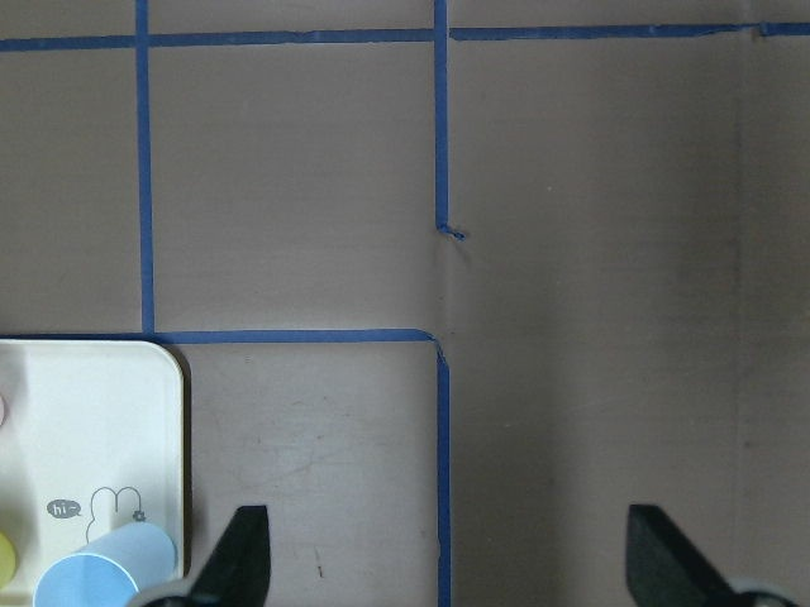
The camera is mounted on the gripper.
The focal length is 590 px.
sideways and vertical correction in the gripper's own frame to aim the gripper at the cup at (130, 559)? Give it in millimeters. left 211 mm and down 151 mm
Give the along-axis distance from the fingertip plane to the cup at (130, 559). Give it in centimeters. 24 cm
